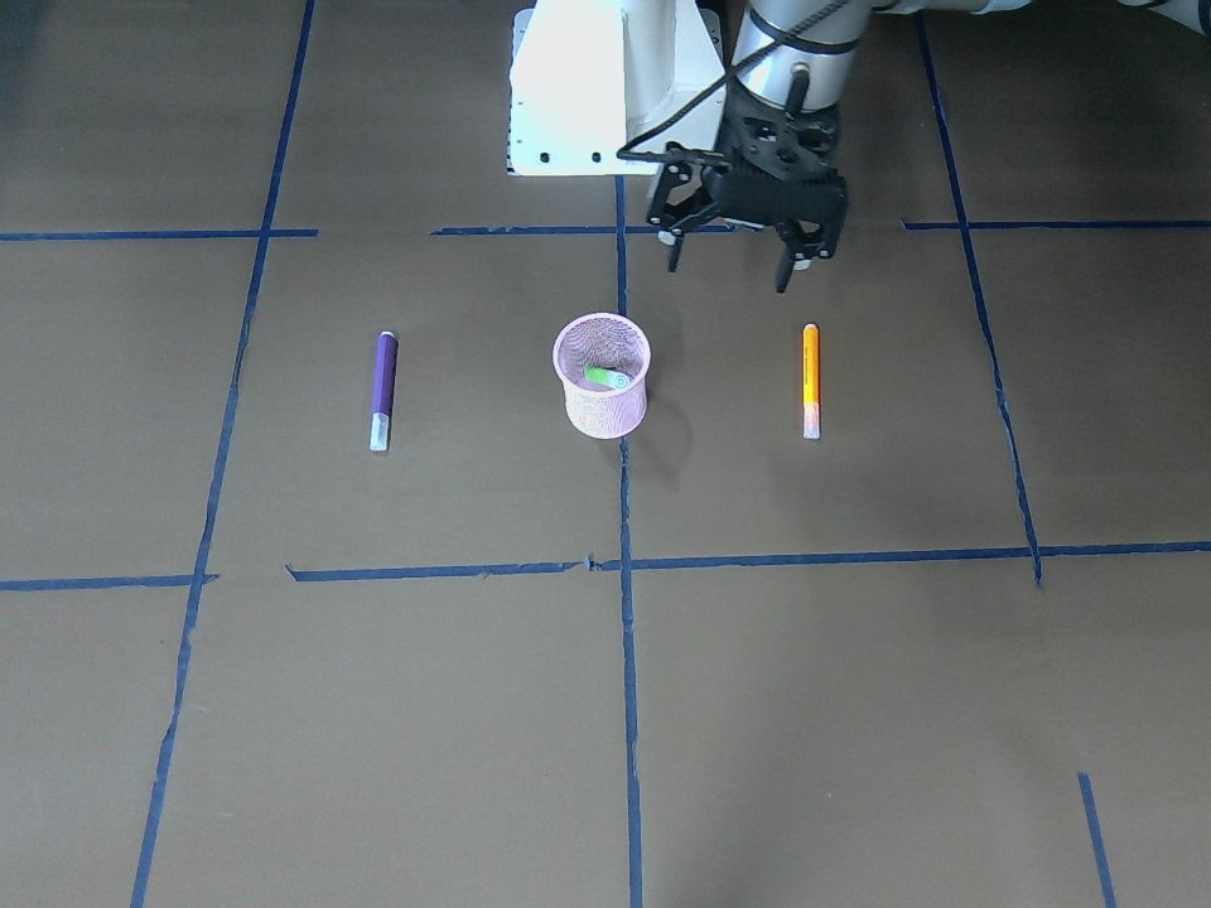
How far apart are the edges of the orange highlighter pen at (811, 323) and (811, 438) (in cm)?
13.1
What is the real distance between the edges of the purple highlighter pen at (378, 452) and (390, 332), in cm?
13.2
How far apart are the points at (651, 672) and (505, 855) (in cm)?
19.3
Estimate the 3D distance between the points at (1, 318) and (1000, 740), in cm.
108.5
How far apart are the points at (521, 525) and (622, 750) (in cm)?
23.4
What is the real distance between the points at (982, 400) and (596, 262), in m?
0.447
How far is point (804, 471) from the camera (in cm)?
88.4
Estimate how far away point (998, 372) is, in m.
0.940
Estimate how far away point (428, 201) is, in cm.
100.5
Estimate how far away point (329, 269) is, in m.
0.957
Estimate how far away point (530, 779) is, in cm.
75.2
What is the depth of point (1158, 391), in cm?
93.8
